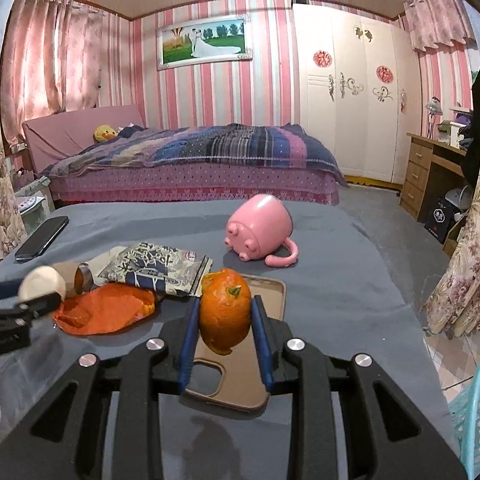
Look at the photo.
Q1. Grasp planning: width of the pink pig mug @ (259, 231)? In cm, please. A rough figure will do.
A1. 10

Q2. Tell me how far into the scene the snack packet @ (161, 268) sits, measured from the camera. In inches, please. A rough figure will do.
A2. 10

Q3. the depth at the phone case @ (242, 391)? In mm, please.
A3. 153

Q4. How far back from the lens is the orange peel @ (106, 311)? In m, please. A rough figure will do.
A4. 0.21

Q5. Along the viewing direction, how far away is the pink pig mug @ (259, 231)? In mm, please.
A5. 279

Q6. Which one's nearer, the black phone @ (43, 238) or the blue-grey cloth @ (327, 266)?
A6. blue-grey cloth

